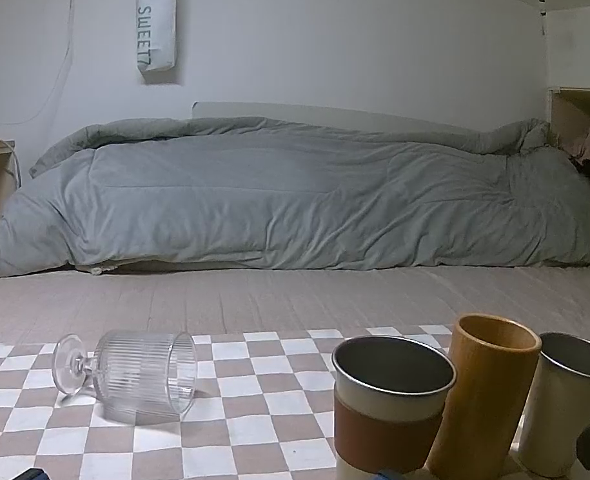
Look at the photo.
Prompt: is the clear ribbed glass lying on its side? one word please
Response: yes

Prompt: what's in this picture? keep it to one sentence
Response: a clear stemmed glass and three cups stand or lie on a brown and white checked surface, with a rumpled grey cover and a pale wall behind them.

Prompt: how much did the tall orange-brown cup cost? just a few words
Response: can't tell from the photo

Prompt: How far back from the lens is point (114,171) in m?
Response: 1.127 m or so.

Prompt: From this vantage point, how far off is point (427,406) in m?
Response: 0.270 m, roughly.

